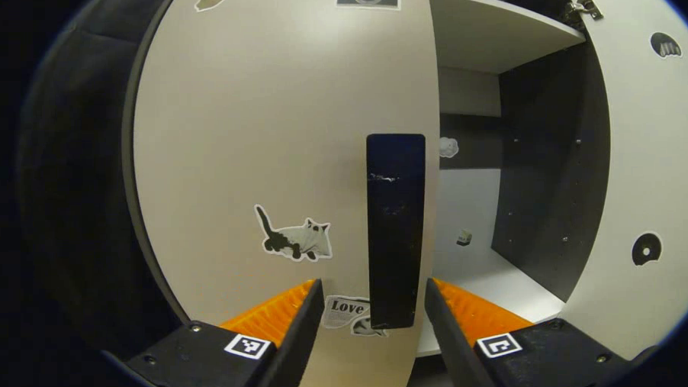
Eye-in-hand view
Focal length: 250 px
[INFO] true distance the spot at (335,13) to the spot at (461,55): 29.8 centimetres
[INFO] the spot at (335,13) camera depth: 12.8 centimetres
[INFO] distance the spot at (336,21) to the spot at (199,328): 21.3 centimetres
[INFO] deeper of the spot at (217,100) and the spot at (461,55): the spot at (461,55)
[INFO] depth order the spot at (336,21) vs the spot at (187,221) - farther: the spot at (187,221)
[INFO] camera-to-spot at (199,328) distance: 7.4 centimetres
